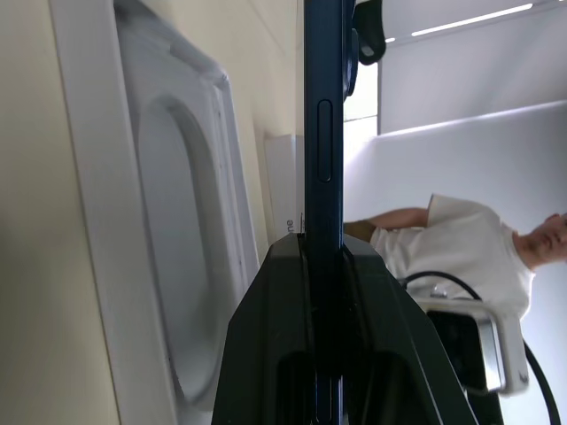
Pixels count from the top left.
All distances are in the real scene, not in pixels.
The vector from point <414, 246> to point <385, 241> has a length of 86 millimeters.
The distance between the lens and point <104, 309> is 117 millimeters.
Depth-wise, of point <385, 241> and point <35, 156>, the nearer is point <35, 156>.
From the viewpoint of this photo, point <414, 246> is 1016 millimeters away.
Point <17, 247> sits 93 millimeters from the camera.
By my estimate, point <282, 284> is 70 millimeters from the camera.
